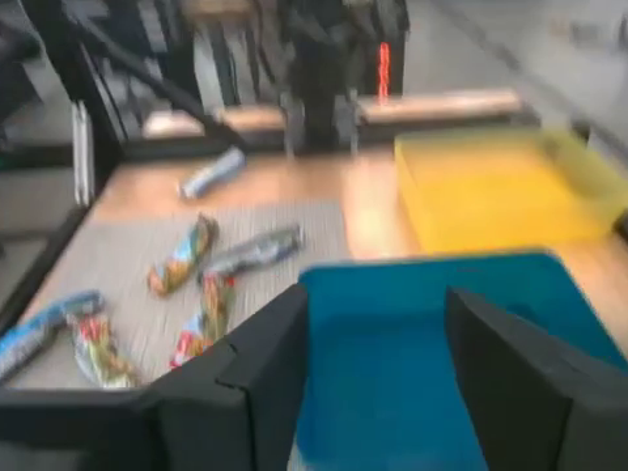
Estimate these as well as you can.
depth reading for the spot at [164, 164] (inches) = 29
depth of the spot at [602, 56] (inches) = 128
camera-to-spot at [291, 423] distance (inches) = 3
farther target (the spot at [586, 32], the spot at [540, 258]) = spot at [586, 32]
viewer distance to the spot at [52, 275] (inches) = 21
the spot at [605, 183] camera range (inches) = 20
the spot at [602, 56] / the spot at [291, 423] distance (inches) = 165
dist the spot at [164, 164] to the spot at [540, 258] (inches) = 23
